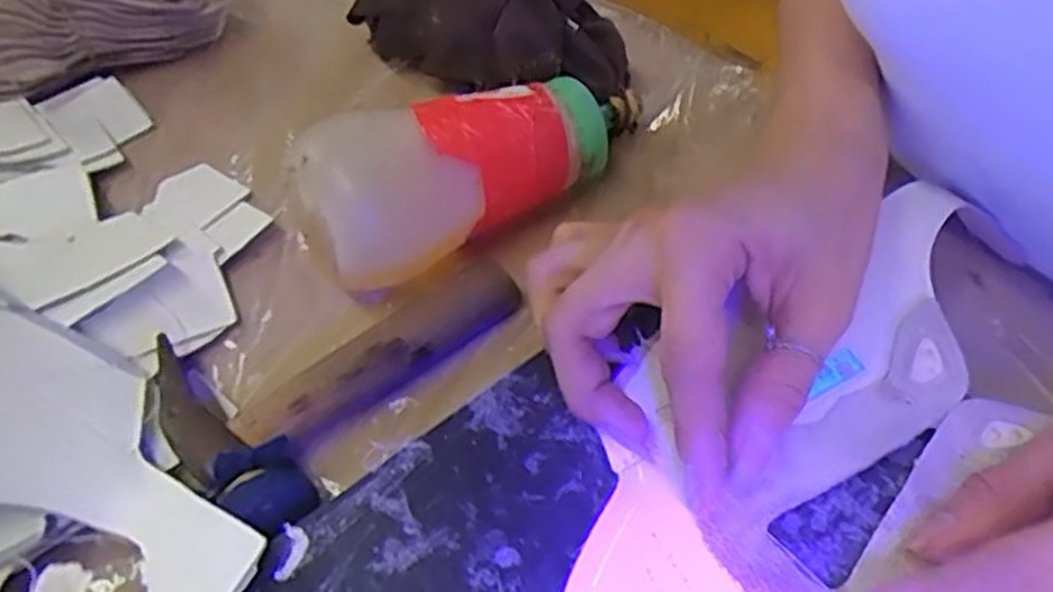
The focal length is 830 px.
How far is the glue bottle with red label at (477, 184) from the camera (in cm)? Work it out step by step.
Edge pixels: (293, 180), (635, 115)
Actual size ≈ 14.2 cm
Size in the image = sqrt((635 - 293)^2 + (180 - 115)^2) = 348 px
Distance = focal length * actual size / size in the image = 830 * 14.2 / 348 = 33.9 cm
